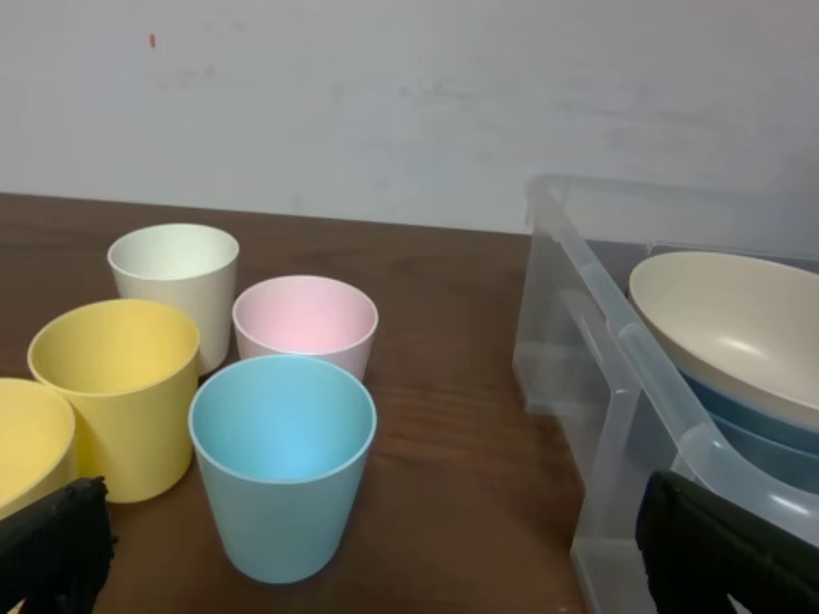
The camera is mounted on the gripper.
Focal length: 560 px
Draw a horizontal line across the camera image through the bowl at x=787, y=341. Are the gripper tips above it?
No.
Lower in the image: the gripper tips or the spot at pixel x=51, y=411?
The gripper tips.
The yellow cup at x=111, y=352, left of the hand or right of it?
Left.
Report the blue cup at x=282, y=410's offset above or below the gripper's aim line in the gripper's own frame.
Down: 9.2 cm.
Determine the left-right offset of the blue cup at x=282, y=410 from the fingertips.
Left: 4.0 cm.
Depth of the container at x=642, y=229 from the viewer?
Approx. 37.7 cm.
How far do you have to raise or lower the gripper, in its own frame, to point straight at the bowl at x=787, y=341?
Down: 11.6 cm.
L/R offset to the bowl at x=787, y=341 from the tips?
Right: 29.3 cm.
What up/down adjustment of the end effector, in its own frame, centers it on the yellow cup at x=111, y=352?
Down: 7.9 cm.
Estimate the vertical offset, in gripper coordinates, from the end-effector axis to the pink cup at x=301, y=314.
Down: 7.8 cm.
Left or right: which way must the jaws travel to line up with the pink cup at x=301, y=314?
Left.
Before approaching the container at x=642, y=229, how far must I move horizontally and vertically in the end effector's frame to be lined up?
Right: 19.0 cm, down: 4.5 cm.
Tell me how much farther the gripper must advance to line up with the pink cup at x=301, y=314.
Approx. 22.8 cm.
